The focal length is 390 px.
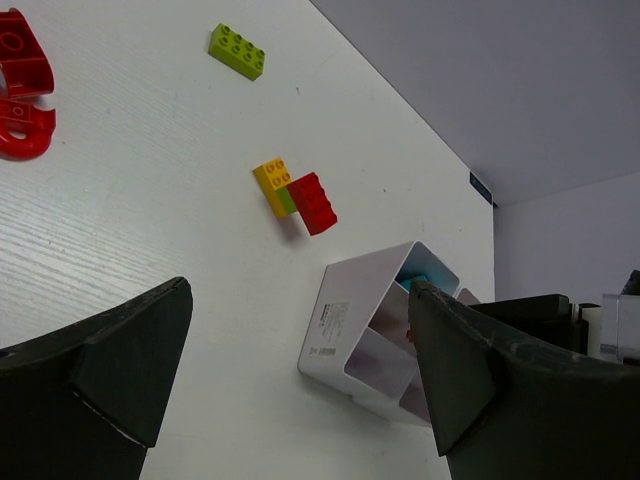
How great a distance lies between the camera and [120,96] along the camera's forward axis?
0.366 meters

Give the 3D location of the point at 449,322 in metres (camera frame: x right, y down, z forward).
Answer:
(0.037, 0.021, 0.105)

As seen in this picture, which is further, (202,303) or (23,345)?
(202,303)

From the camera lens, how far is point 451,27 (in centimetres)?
59.1

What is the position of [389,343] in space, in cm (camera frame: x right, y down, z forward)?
(8.2, 10.7, 42.0)

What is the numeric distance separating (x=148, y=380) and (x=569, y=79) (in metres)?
0.762

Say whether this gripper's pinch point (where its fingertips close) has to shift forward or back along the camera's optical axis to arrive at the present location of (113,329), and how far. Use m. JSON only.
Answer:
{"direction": "back", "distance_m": 0.056}

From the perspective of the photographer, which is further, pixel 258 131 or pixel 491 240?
pixel 491 240

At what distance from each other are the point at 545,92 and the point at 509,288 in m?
0.420

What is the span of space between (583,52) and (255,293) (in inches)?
23.86

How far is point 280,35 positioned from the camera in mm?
532

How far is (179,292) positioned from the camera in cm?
13.8

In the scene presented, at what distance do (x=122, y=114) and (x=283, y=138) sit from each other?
19.6cm

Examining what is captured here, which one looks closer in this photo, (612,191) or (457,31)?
(457,31)

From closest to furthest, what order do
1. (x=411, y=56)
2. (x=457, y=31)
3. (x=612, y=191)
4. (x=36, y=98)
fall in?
(x=36, y=98), (x=457, y=31), (x=411, y=56), (x=612, y=191)

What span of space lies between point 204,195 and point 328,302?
0.185m

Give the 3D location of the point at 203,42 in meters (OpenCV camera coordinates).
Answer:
(-0.124, -0.229, 0.444)

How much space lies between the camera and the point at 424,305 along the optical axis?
0.423 feet

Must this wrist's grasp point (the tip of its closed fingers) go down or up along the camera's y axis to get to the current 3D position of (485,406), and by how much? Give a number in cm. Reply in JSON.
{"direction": "down", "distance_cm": 1.8}

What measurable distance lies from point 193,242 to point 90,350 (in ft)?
1.030

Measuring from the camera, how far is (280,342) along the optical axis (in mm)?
434

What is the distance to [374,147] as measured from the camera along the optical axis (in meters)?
0.632

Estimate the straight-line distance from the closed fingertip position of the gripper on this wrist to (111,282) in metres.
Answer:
0.244

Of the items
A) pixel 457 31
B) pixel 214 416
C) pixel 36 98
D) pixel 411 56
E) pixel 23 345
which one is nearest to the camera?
pixel 23 345

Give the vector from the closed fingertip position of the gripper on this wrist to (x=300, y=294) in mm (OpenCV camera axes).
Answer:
(-9, 43, 317)

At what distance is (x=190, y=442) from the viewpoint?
34.7 centimetres

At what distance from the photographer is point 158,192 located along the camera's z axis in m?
0.373
